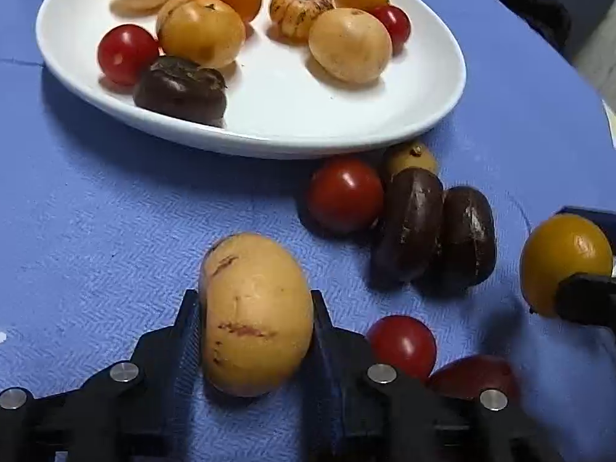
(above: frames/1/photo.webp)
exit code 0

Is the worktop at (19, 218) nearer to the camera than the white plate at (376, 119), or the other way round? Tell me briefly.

Closer: the worktop

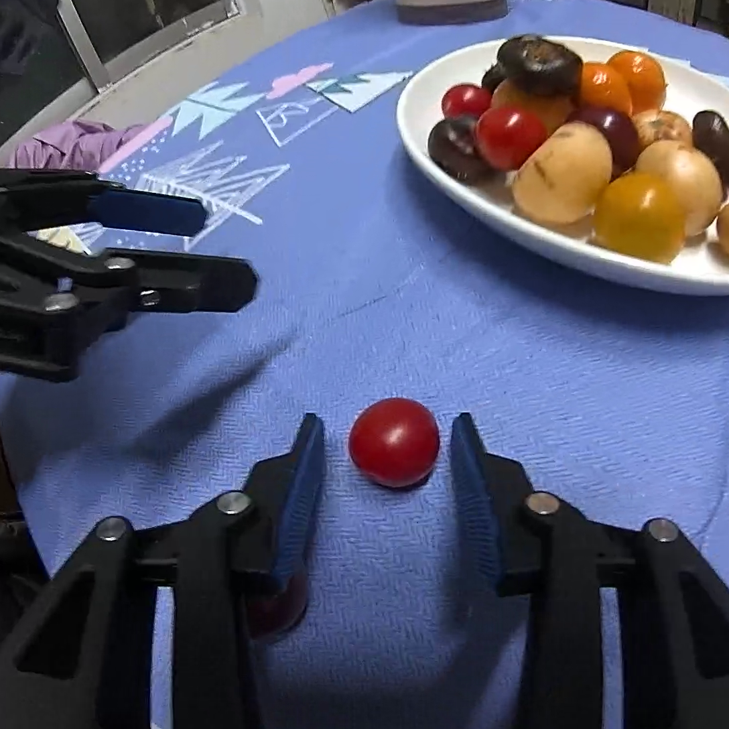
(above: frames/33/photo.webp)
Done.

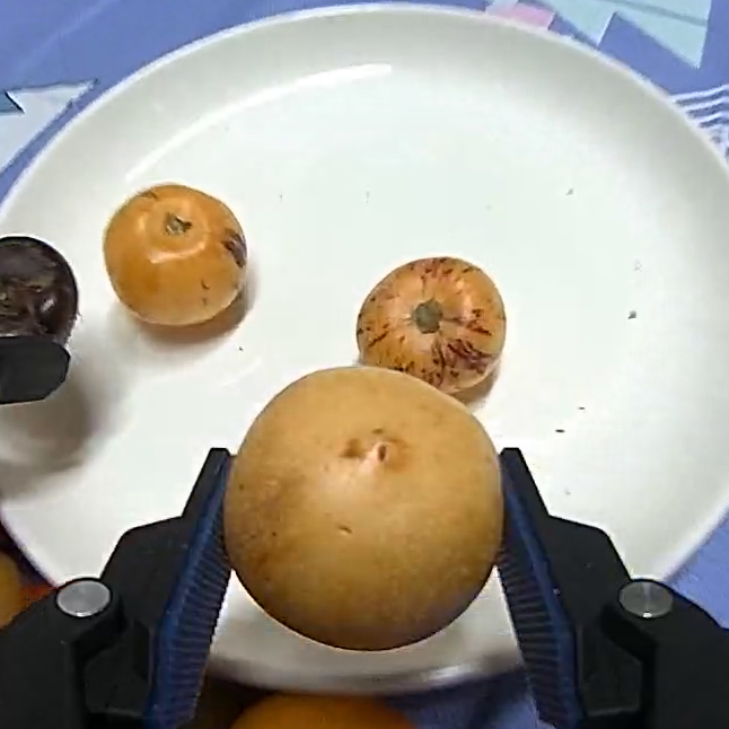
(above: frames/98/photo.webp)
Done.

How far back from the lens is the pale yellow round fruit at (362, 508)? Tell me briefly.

Looks like 9.0 centimeters.

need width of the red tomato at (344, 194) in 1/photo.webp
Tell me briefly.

Around 3.2 centimeters, I'd say.

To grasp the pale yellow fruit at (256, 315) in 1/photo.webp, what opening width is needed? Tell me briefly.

My estimate is 3.1 centimeters.

